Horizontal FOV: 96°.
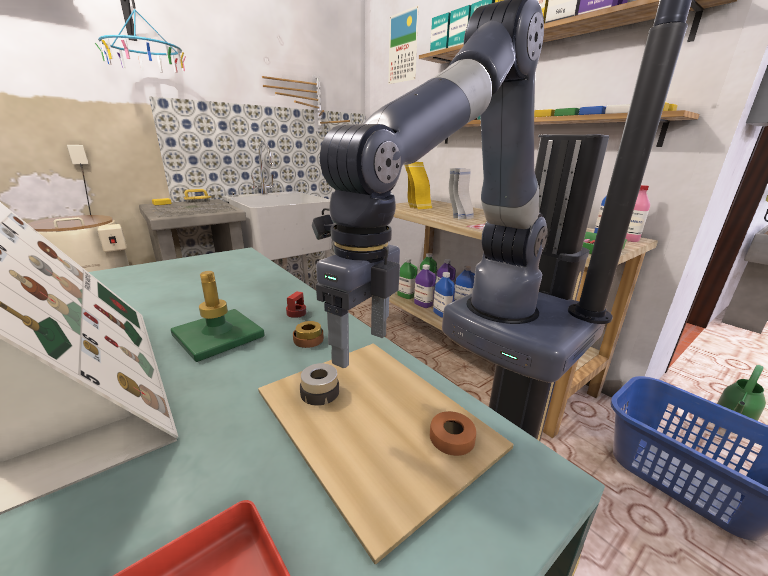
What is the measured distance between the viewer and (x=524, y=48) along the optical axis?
0.476 metres

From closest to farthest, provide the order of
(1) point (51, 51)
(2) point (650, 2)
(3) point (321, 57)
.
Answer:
(2) point (650, 2) → (1) point (51, 51) → (3) point (321, 57)

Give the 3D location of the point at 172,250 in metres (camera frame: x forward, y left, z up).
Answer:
(1.920, 1.169, 0.207)

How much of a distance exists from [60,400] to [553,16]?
2061mm

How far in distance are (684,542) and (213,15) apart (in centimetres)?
337.2

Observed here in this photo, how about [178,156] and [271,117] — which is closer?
[178,156]

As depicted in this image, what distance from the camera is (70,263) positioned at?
0.622 metres

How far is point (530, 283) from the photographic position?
0.728 metres

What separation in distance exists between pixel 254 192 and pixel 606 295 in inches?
95.78

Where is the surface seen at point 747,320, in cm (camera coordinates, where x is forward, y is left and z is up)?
(257.4, -269.4, -24.1)

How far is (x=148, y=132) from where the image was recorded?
82.41 inches

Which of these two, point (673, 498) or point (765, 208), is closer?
point (673, 498)

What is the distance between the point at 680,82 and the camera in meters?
1.365

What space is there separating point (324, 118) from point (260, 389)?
266.5 cm

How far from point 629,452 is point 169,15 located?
125.44 inches

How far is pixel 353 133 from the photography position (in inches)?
13.27

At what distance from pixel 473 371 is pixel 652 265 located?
1.018 metres

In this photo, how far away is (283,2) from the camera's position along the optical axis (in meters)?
2.313

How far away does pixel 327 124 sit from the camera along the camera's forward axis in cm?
275.4

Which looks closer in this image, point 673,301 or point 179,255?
point 673,301

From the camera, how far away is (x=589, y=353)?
5.827 ft

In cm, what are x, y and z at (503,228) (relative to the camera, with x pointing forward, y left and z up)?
(71.5, -24.6, 12.2)

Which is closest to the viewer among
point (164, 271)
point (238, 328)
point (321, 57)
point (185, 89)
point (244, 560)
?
point (244, 560)
